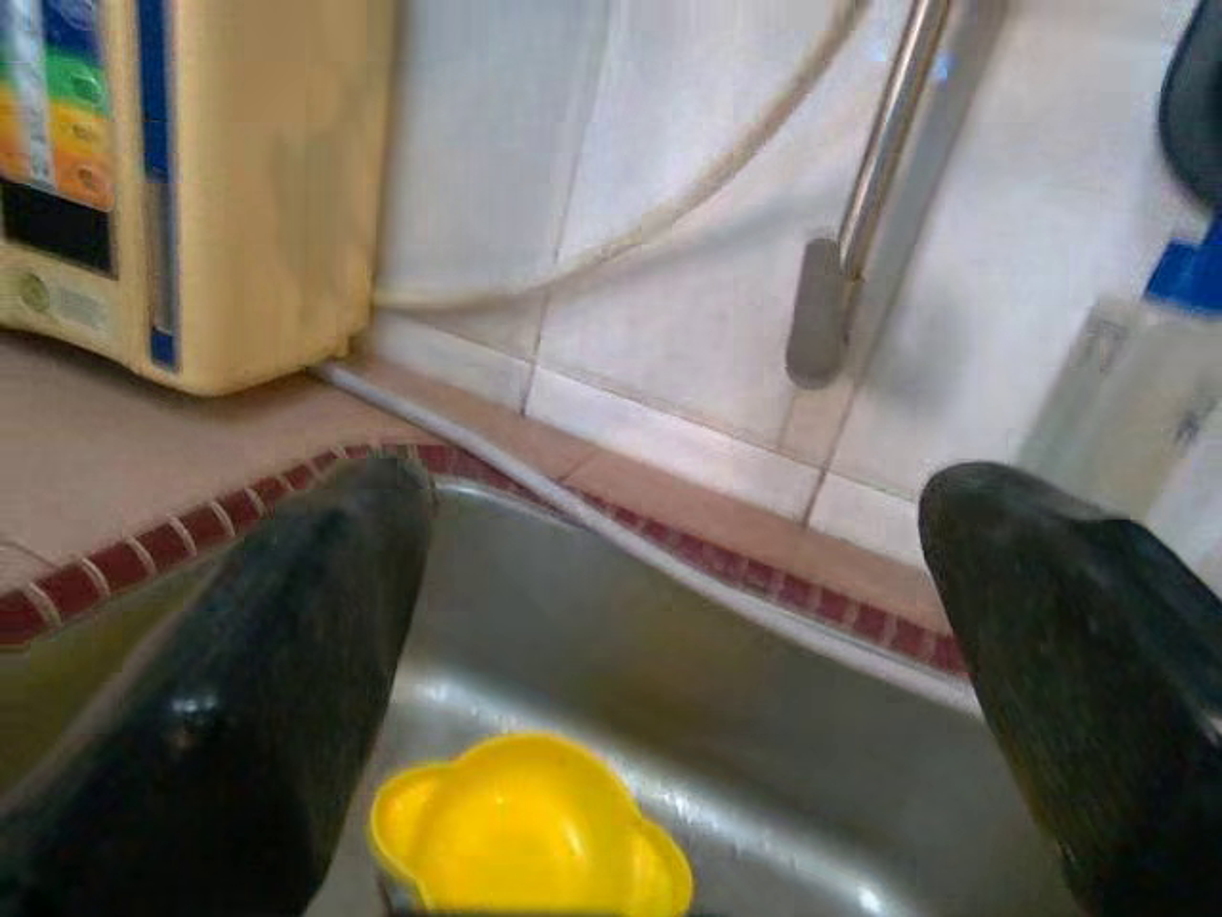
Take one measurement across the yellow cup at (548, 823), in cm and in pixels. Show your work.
Real size ≈ 13.1 cm
Endpoints: (369, 822), (657, 825)
Size in the image = √((657 - 369)² + (825 - 822)²) = 288 px
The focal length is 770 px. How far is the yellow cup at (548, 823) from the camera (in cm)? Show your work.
Distance = focal length × real size / size in the image = 770 × 13.1 / 288 = 35.0 cm
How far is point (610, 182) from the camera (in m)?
0.432
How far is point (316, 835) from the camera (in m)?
0.067
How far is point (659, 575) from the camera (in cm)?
38.4
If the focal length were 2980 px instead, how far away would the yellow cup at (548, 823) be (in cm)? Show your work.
Distance = focal length × real size / size in the image = 2980 × 13.1 / 288 = 135.5 cm
